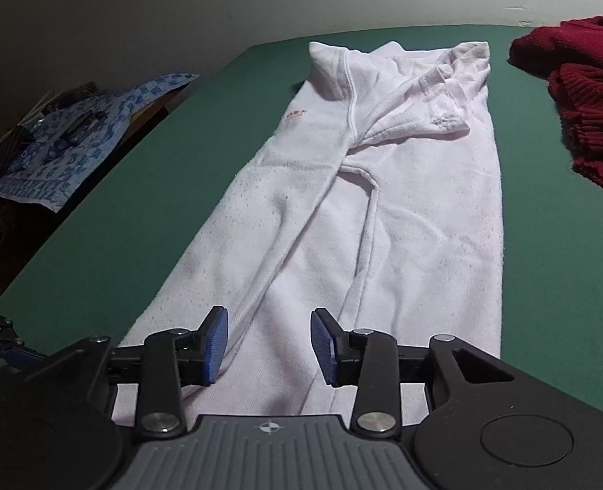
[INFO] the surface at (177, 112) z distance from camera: 0.549 metres.
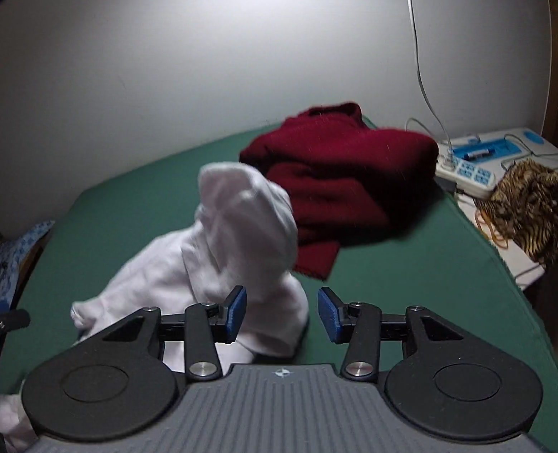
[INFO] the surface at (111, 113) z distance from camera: 0.522 metres.
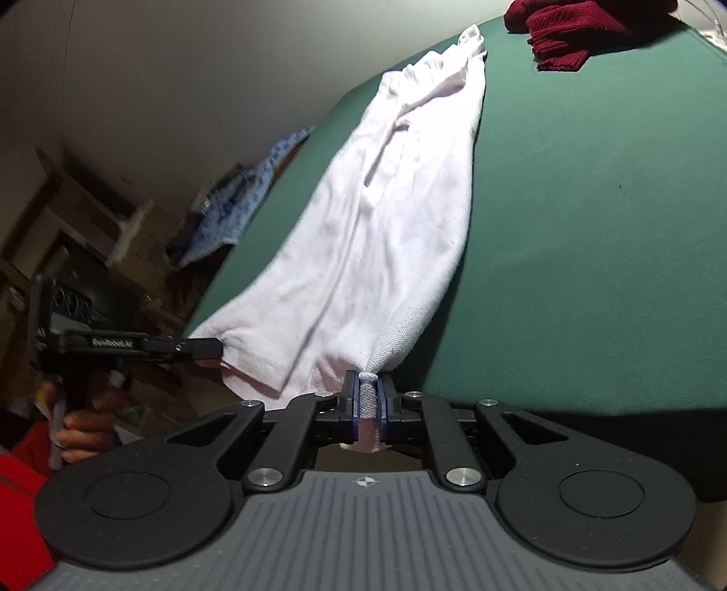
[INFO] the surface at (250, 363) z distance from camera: 0.272 metres.
